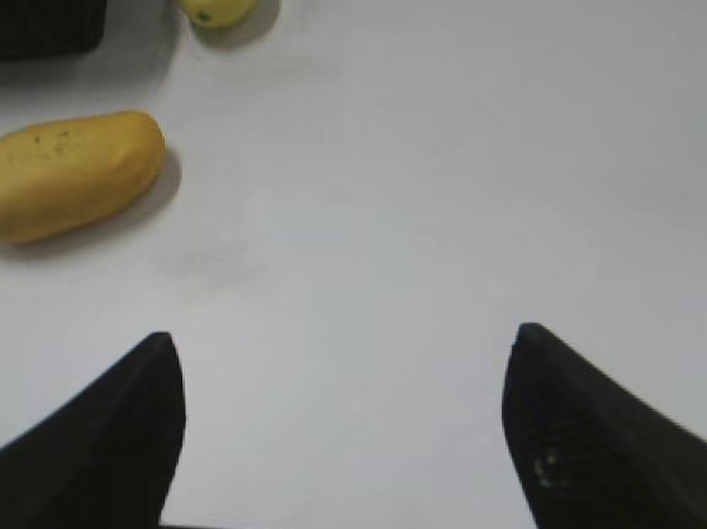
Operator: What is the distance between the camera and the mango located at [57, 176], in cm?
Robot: 33.3 cm
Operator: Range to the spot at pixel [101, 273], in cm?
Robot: 36.3 cm
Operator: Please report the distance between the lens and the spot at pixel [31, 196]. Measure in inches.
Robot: 13.0 in
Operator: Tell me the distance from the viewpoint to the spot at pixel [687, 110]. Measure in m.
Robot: 0.429 m
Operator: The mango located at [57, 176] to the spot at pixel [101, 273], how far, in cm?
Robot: 6.1 cm
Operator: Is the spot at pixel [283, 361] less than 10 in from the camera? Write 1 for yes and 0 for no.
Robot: 0
